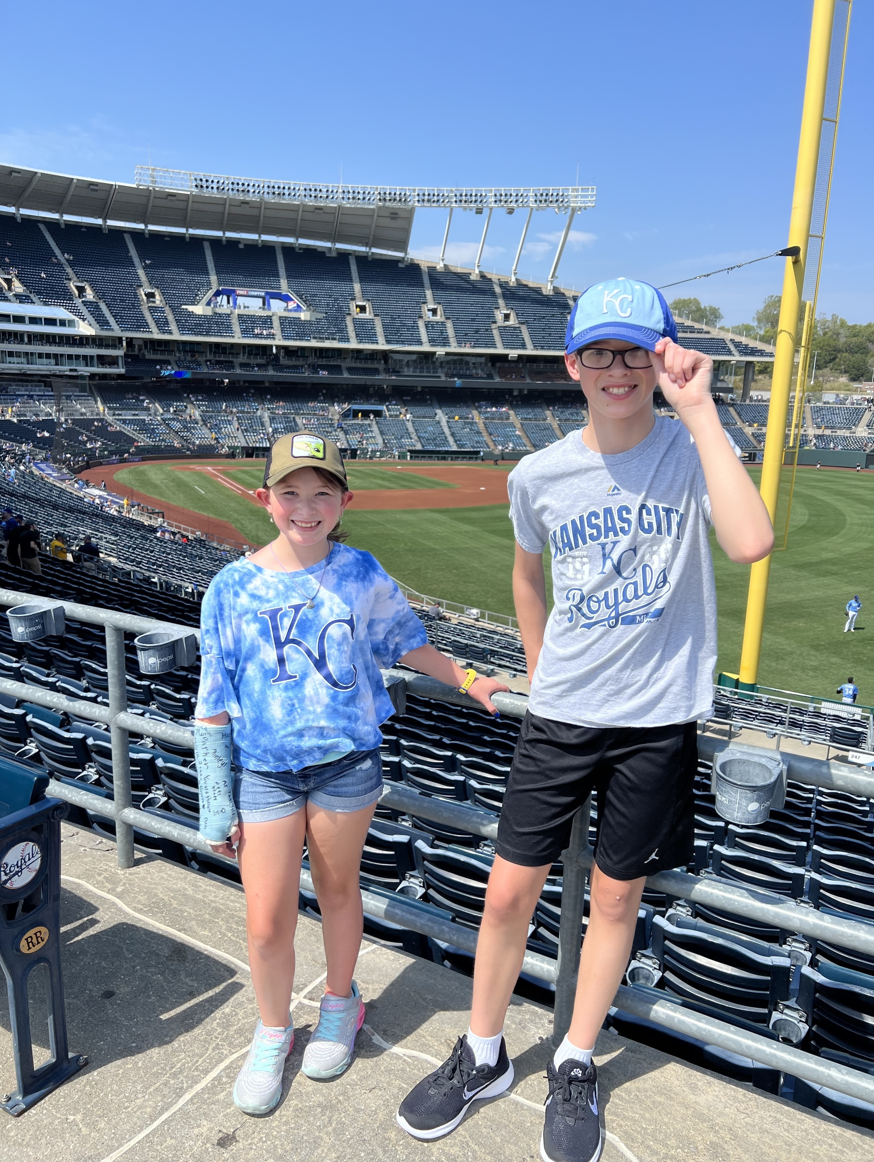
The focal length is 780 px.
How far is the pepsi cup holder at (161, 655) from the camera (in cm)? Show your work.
Endpoints: (135, 646), (196, 646)
Real size ≈ 24.8 cm
Size in the image = 196 - 135 = 61 px
Distance = focal length * real size / size in the image = 780 * 24.8 / 61 = 317.1 cm
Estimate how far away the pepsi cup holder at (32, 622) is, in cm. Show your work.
Endpoints: (9, 626), (65, 615)
Real size ≈ 25.4 cm
Size in the image = sqrt((65 - 9)^2 + (626 - 615)^2) = 57 px
Distance = focal length * real size / size in the image = 780 * 25.4 / 57 = 347.6 cm
